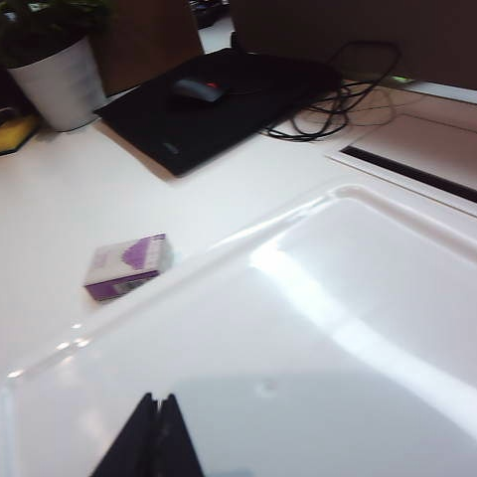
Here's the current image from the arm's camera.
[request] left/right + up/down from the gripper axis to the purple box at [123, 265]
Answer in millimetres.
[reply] It's 70 mm left and 158 mm down.
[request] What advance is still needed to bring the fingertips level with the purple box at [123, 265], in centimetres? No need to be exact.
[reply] 28 cm along the approach axis.
